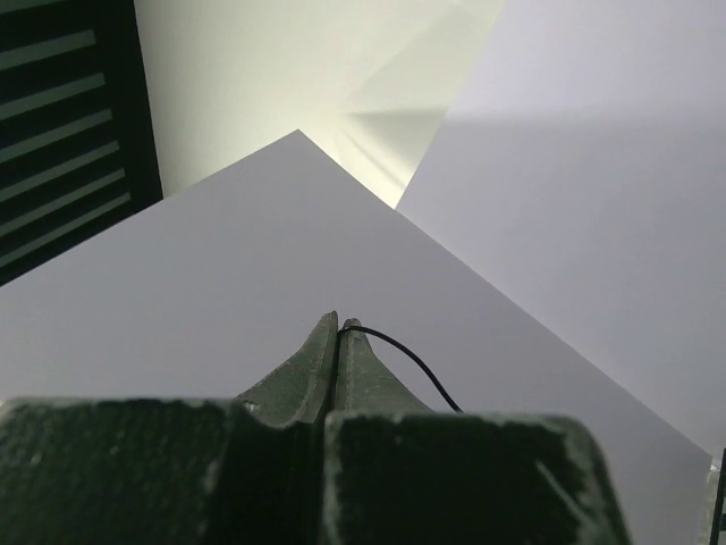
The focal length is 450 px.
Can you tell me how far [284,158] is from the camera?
1045 millimetres

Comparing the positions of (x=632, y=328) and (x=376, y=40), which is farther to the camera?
(x=376, y=40)

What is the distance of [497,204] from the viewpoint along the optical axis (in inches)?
36.09

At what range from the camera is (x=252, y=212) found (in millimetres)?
927

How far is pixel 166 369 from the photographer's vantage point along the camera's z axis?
0.704 meters

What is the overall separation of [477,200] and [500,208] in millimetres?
54

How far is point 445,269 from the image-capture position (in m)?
1.012

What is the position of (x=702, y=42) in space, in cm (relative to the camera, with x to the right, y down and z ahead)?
(45.5, -31.0, 58.7)

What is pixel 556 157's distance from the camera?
789 mm

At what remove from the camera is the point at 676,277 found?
2.542 feet

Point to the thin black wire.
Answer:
(421, 363)

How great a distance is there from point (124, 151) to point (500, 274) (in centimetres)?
160.2

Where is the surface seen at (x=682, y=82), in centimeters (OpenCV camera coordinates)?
(45.5, -27.3, 62.2)

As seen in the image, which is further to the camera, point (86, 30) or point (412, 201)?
point (86, 30)

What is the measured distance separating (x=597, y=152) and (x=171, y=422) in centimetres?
84.9

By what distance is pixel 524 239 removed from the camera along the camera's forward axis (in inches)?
36.27

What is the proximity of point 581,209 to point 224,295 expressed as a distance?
0.671 metres

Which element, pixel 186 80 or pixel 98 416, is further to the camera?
pixel 186 80
